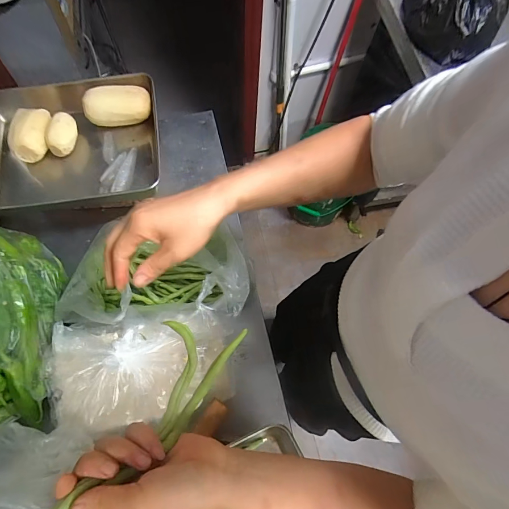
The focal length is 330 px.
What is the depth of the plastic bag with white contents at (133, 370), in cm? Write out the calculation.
Edge pixels: (50, 379), (240, 331)
Real span ≈ 32.8 cm
Span in the image = sqrt((240 - 50)^2 + (379 - 331)^2) = 196 px
Depth = focal length * real span / span in the image = 330 * 32.8 / 196 = 55.2 cm
